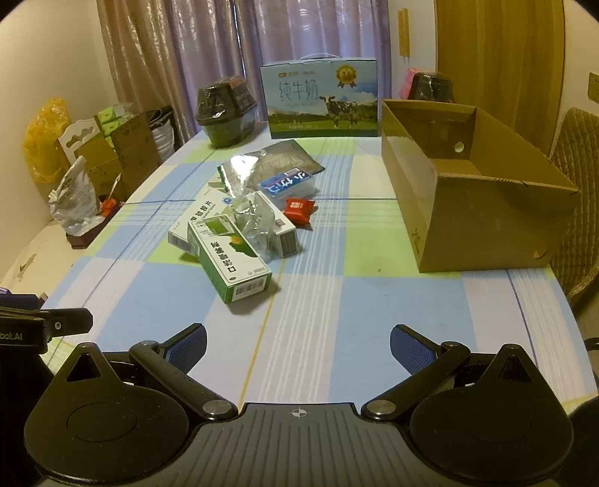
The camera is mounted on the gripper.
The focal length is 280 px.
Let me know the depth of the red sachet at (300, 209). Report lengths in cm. 41 cm
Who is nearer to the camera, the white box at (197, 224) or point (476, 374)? point (476, 374)
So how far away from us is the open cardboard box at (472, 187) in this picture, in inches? 9 in
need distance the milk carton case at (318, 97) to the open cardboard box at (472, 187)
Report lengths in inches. 19 in
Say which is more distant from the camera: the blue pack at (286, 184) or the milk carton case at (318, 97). the milk carton case
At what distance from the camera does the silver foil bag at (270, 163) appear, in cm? 47 cm
